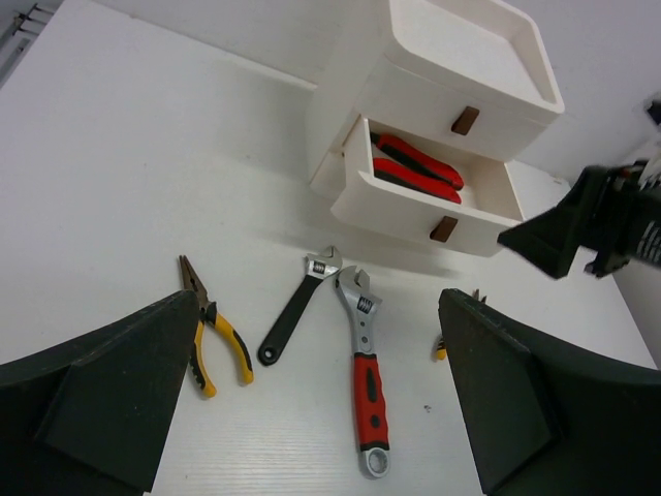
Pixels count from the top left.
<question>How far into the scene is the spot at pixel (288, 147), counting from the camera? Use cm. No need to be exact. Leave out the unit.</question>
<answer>63</answer>
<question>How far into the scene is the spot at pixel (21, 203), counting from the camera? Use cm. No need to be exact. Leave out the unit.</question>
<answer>42</answer>
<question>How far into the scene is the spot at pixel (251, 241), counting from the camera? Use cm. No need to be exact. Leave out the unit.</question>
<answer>52</answer>
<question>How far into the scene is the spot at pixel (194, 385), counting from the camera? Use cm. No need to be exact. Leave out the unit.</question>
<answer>40</answer>
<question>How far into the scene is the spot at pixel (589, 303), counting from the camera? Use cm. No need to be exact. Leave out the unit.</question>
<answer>74</answer>
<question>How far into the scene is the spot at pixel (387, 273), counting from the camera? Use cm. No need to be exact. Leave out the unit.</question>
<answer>58</answer>
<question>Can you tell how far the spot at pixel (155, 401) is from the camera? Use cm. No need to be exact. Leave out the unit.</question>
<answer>12</answer>
